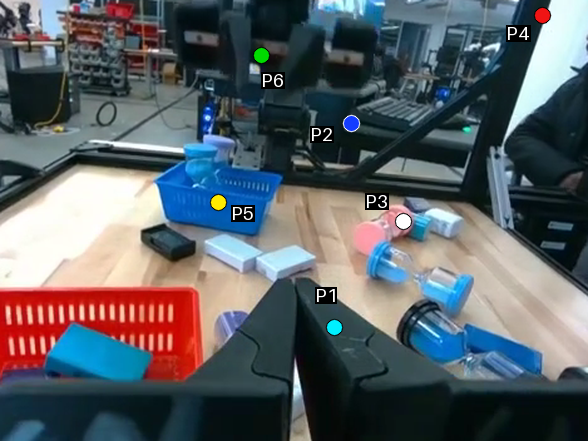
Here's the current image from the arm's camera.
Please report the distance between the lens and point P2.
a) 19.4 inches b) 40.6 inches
b) 40.6 inches
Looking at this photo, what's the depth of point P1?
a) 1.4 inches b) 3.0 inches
b) 3.0 inches
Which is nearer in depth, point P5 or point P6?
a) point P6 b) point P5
a) point P6
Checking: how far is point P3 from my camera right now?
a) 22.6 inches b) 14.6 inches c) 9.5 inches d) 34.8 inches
a) 22.6 inches
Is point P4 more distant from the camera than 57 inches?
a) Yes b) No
b) No
